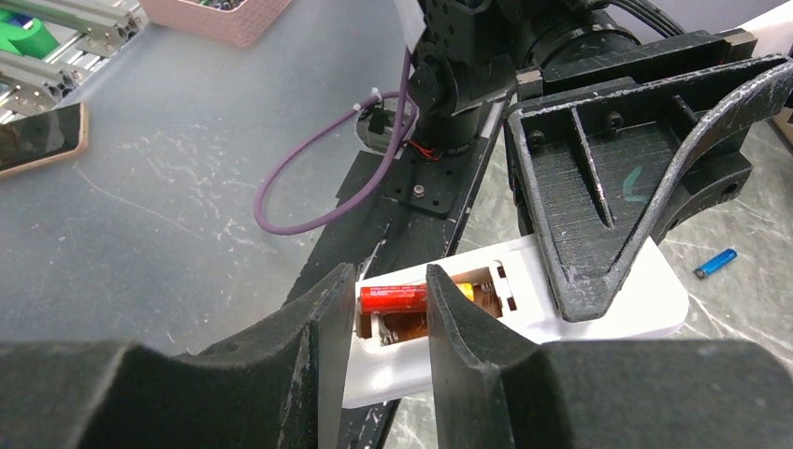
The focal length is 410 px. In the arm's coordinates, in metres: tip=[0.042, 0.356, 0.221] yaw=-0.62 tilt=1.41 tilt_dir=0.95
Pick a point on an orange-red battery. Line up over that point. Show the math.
Orange-red battery: at (396, 297)
Going straight down, the gripper lands at: (388, 281)
Gap right in the picture ~ 0.003 m
Gap up in the picture ~ -0.008 m
Picture right, in the arm's axes = (cos(yaw), sin(yaw)) = (cos(-0.62), sin(-0.62)) = (0.814, -0.581)
Picture up, in the arm's axes = (-sin(yaw), cos(yaw)) = (0.581, 0.814)
Move = gap right * picture right + gap up * picture up = 0.003 * (0.814, -0.581) + (-0.008) * (0.581, 0.814) = (-0.002, -0.008) m
New position = tip + move = (0.042, 0.356) + (-0.002, -0.008) = (0.040, 0.348) m
Length of the move = sqrt((-0.002)**2 + (-0.008)**2) = 0.008 m
Lined up before the move (within 0.02 m)? 0.008 < 0.02, so yes
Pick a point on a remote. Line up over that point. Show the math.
Remote: at (654, 313)
Going straight down, the gripper lands at: (388, 281)
Gap right in the picture ~ 0.086 m
Gap up in the picture ~ -0.019 m
Picture right, in the arm's axes = (cos(yaw), sin(yaw)) = (cos(-0.62), sin(-0.62)) = (0.814, -0.581)
Picture up, in the arm's axes = (-sin(yaw), cos(yaw)) = (0.581, 0.814)
Move = gap right * picture right + gap up * picture up = 0.086 * (0.814, -0.581) + (-0.019) * (0.581, 0.814) = (0.059, -0.065) m
New position = tip + move = (0.042, 0.356) + (0.059, -0.065) = (0.101, 0.291) m
Length of the move = sqrt(0.059**2 + (-0.065)**2) = 0.088 m
Lined up before the move (within 0.02 m)? 0.088 >= 0.02, so no
